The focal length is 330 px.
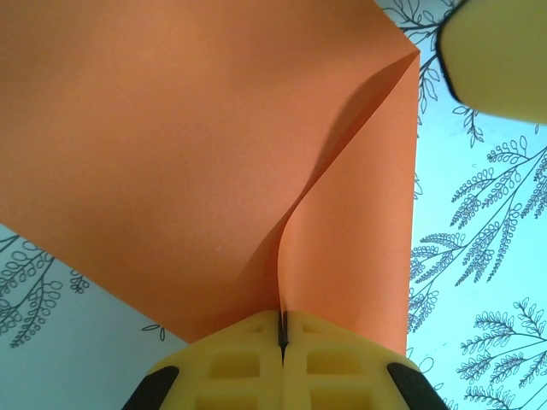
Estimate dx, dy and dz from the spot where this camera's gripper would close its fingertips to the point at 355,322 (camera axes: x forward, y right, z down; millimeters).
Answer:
(5, 22, 0)

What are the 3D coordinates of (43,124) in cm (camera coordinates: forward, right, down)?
(7.0, -5.0, -1.7)

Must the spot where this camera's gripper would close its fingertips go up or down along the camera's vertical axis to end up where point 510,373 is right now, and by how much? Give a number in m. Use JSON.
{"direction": "down", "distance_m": 0.031}

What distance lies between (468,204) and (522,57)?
7.2cm

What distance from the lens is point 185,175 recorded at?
0.264ft

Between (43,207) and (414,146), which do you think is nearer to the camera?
(43,207)

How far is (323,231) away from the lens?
3.63 inches

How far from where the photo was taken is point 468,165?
10.4 centimetres

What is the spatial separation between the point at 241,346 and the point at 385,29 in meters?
0.09

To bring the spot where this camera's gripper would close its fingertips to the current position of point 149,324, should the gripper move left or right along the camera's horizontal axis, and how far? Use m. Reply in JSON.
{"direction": "left", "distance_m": 0.034}

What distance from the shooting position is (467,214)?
0.354 ft

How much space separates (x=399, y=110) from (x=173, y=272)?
7.5cm

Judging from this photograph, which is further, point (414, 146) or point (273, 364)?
point (414, 146)

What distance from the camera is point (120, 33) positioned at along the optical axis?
0.07 metres

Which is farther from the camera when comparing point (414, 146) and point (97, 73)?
point (414, 146)

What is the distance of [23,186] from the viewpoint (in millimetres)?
71

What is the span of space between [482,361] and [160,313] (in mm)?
117

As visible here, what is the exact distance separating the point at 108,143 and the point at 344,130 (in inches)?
2.30

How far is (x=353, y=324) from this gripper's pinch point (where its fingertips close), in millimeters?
22

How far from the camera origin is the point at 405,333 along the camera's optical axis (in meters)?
0.11

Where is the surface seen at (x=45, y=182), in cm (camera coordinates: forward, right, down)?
(7.2, -5.1, -0.5)

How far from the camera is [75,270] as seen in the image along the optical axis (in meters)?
0.08

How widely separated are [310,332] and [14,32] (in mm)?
89

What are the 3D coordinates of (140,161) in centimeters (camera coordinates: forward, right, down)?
(7.7, -3.2, -1.0)

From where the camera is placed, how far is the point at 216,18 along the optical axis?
0.08m
